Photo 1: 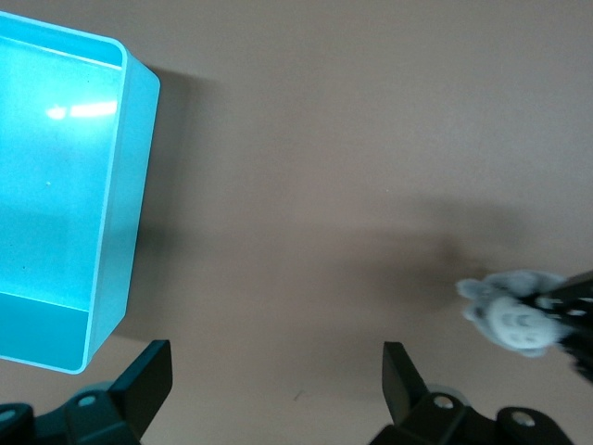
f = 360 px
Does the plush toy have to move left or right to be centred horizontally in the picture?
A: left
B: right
A: left
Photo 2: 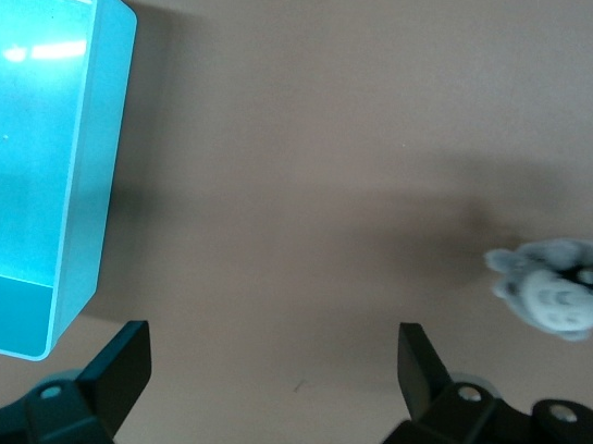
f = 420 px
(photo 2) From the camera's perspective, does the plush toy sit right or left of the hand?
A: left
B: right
B: right
